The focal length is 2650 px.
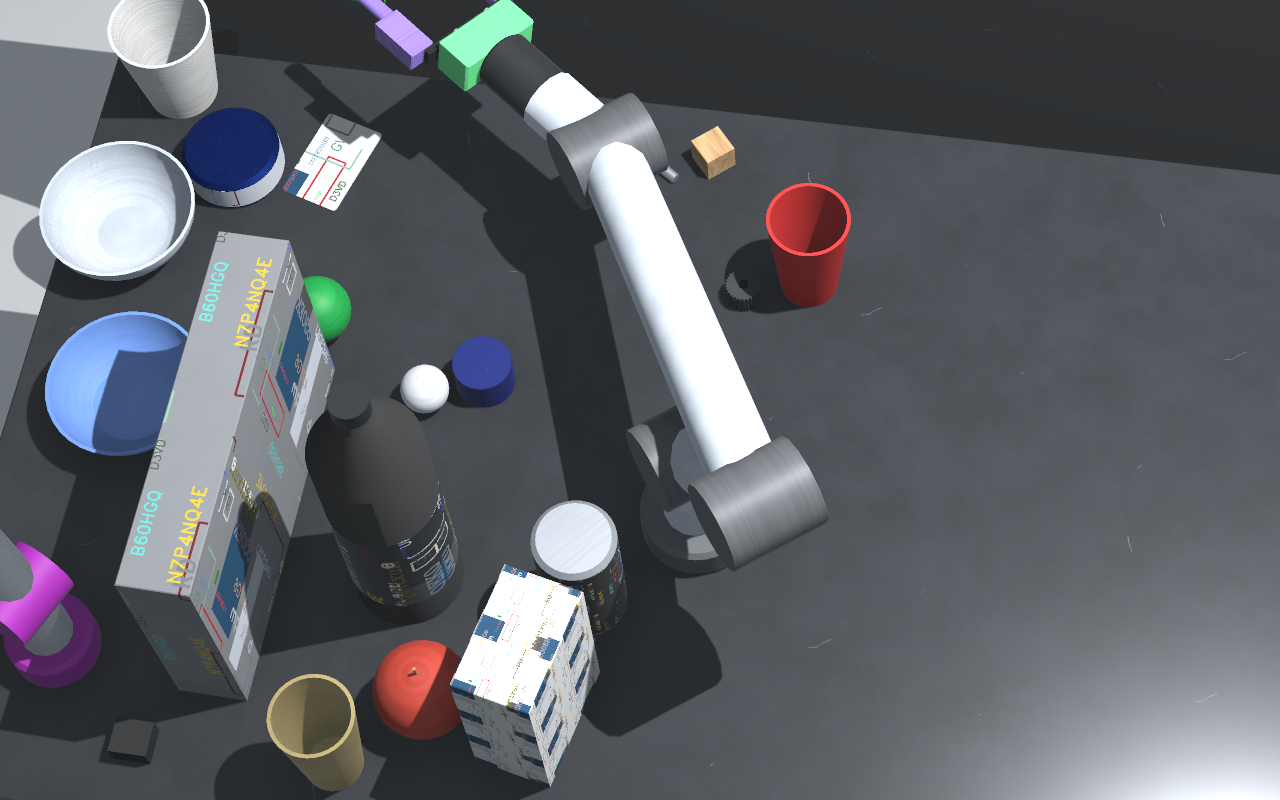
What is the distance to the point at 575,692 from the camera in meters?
2.018

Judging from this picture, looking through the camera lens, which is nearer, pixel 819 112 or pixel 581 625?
pixel 581 625

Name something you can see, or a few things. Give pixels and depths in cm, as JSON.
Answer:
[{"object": "block", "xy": [133, 740], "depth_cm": 206.0}, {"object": "can", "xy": [582, 558], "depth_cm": 199.2}]

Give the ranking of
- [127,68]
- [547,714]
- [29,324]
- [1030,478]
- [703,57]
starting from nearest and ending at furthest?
1. [547,714]
2. [1030,478]
3. [127,68]
4. [703,57]
5. [29,324]

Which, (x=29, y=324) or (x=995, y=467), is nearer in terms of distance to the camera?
(x=995, y=467)

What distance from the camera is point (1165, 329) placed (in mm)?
2185

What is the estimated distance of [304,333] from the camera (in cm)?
210.5

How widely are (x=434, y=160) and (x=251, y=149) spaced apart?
0.157m

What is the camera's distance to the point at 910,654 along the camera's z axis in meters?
2.072

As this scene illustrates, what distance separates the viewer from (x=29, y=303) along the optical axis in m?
3.088

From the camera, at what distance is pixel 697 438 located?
190.2cm

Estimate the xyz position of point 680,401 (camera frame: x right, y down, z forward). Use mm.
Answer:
(29, 1, 1931)

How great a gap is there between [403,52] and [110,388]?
37.4cm

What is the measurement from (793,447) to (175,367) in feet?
2.023

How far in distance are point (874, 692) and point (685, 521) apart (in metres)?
0.198

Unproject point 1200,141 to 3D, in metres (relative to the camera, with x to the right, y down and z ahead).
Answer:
(0.518, -0.239, 2.453)

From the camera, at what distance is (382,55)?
2.566 m

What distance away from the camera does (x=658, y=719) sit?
2.060 meters
